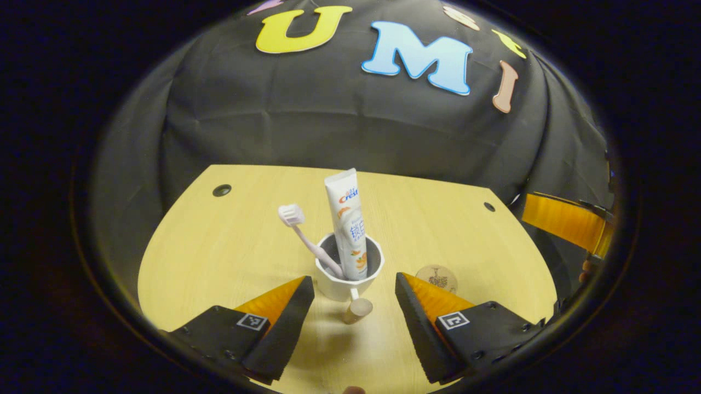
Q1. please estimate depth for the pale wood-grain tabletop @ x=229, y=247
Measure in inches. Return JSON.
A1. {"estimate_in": 11.5}

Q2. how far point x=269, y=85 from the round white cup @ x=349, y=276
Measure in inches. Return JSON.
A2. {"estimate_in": 26.4}

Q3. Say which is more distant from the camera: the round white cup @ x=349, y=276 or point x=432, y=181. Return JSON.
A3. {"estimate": "point x=432, y=181"}

